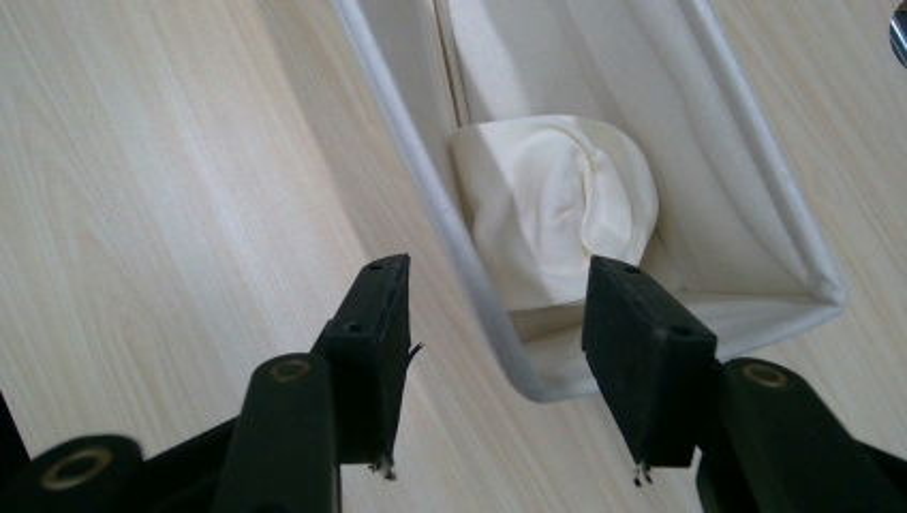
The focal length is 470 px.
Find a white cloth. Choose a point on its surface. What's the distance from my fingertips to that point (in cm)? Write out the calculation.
Where the fingertips would meet: at (489, 283), depth ≈ 11.2 cm
White cloth: at (552, 169), depth ≈ 19.1 cm
Ahead = object depth − fingertip depth = 19.1 − 11.2 = 7.9 cm
Right of the fingertips ≈ 3.2 cm
Down from the fingertips ≈ -4.2 cm
Total distance = √(ahead² + right² + down²) = √(7.9² + 3.2² + (-4.2)²) = 9.5 cm
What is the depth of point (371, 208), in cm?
24.1
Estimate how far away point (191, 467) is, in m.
0.061
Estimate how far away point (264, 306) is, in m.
0.237
